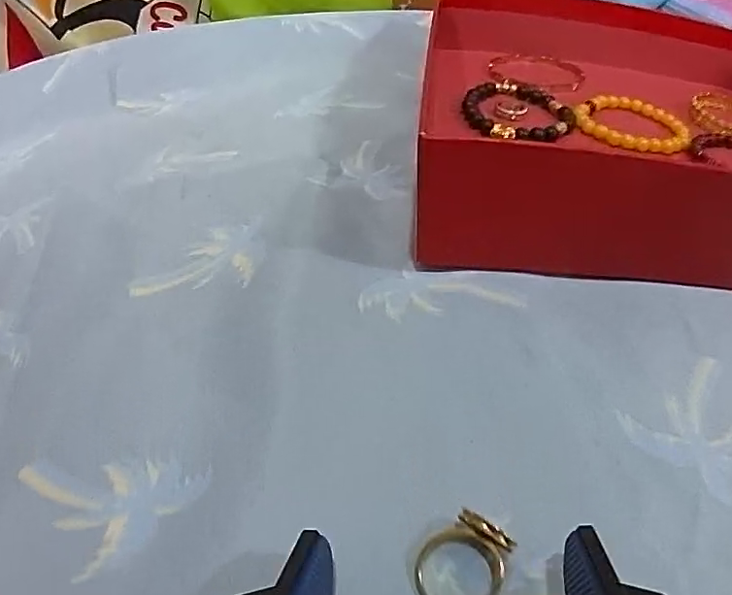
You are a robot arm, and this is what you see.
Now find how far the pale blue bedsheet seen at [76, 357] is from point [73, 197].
about 11.4cm
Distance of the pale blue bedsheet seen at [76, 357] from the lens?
about 18.1cm
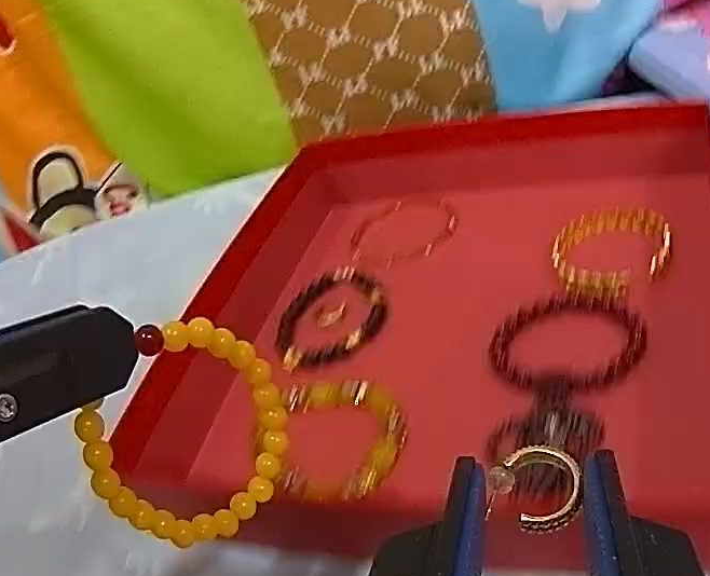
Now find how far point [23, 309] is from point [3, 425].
about 42.9cm
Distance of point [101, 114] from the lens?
about 46.3cm
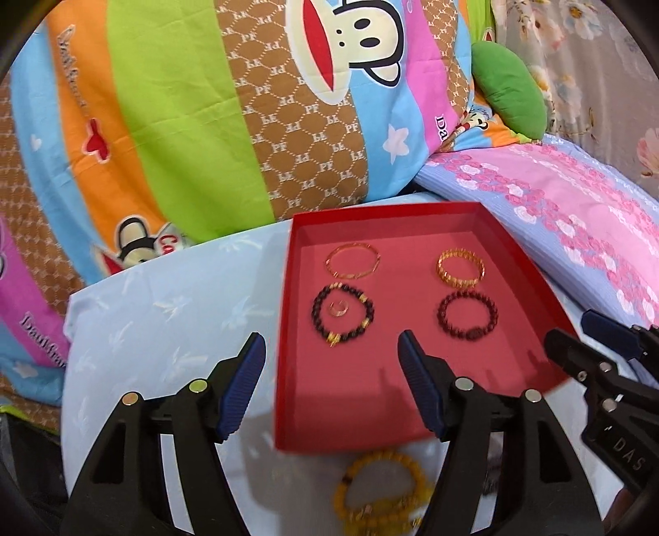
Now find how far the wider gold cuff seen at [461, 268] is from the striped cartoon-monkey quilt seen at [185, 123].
about 35.9cm
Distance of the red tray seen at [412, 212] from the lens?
about 28.6cm
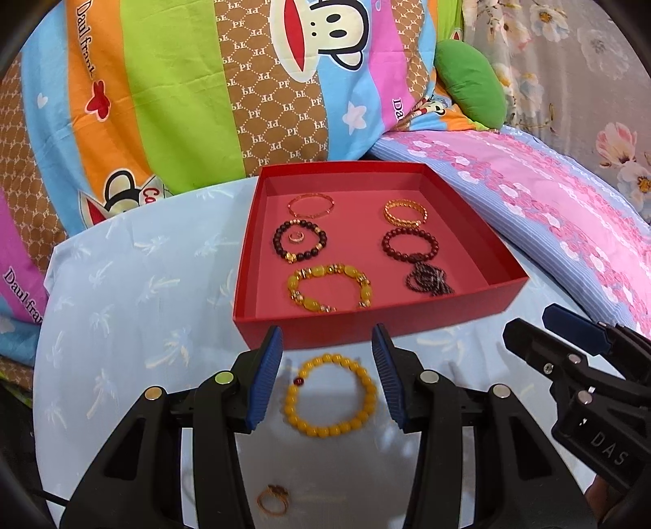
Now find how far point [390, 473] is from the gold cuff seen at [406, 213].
about 29.1cm
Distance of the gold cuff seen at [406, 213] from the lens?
about 31.5cm
